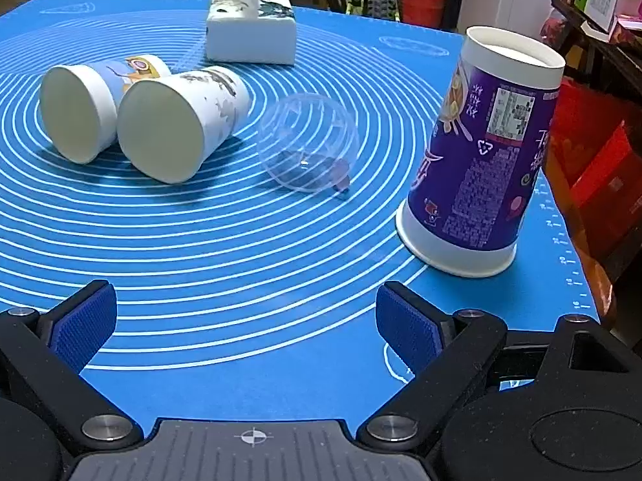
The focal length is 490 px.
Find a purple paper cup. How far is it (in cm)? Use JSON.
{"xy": [487, 155], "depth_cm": 21.8}
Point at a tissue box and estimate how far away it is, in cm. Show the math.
Location: (251, 26)
Edges: (210, 8), (294, 12)
Size in the image = sqrt((294 - 210)^2 + (12 - 8)^2) = 84 px
Physical size ≈ 8.5 cm
Distance from the camera = focal length * physical size / size in the image = 490 * 8.5 / 84 = 49.6 cm
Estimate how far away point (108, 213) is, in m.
0.28
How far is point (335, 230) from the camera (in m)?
0.28
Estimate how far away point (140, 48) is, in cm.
51.0
